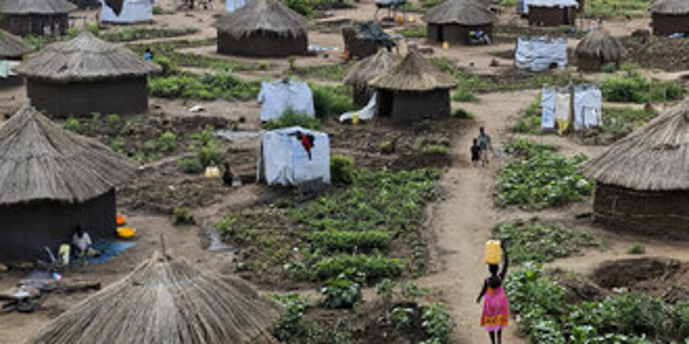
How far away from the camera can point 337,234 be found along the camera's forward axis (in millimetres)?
22391

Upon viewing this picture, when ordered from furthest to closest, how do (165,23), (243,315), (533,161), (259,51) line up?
(165,23) → (259,51) → (533,161) → (243,315)

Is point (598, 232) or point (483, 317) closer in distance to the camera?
point (483, 317)

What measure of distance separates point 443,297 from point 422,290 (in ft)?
1.17

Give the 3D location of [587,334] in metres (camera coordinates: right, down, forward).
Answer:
(3.48, 2.33, 17.12)

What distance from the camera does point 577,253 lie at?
71.5ft

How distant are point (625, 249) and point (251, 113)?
16021 mm

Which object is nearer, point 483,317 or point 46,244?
point 483,317

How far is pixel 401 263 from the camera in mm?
20939

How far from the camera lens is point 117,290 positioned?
14738mm

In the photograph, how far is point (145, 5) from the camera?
58.0m

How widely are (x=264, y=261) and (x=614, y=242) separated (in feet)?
21.8

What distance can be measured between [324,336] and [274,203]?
8386 mm

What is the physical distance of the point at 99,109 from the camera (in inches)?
1400

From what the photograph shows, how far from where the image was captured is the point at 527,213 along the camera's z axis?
24.8 m

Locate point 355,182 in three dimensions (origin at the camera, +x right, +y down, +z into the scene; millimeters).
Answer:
(264, 235, 27211)

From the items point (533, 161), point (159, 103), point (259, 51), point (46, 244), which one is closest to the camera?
point (46, 244)

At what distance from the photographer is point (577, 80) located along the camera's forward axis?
41.0 m

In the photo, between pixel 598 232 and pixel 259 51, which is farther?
pixel 259 51

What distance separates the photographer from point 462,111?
114ft

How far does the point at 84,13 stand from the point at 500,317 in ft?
162

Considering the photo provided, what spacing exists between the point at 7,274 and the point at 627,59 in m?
30.7

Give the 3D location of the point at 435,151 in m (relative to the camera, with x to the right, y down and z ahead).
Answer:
(2.24, -0.51, 29.51)
